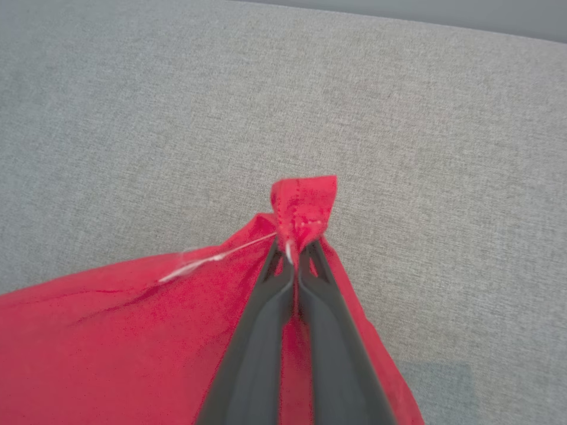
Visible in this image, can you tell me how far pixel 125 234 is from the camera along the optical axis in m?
0.20

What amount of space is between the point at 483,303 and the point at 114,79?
1.026 feet

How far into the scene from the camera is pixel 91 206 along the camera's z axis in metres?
0.21

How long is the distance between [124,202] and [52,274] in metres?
0.07

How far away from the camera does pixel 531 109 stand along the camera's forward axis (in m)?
0.20

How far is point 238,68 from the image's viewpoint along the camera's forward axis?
0.23m

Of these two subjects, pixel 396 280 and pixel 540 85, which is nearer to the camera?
pixel 396 280

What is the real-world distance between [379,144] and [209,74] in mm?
143

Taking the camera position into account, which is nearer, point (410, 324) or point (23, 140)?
point (410, 324)

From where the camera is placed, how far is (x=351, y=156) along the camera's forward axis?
0.20 meters

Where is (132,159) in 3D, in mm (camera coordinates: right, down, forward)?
(-112, -40, 213)

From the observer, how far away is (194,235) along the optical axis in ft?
0.63

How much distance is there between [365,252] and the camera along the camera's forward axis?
0.587ft

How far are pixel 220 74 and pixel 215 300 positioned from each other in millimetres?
173

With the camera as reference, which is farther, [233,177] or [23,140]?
[23,140]

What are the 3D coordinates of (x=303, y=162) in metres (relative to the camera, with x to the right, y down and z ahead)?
(0.014, -0.035, 0.199)

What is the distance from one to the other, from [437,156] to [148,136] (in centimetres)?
20.7

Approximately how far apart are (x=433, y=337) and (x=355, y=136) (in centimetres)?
13.5

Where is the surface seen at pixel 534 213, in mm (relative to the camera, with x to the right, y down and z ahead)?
(156, 1, 175)

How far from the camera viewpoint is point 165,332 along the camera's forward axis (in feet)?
0.53

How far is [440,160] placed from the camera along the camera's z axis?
0.19 metres

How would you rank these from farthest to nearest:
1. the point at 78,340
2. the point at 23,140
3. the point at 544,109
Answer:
the point at 23,140
the point at 544,109
the point at 78,340

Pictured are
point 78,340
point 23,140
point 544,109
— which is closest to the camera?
point 78,340
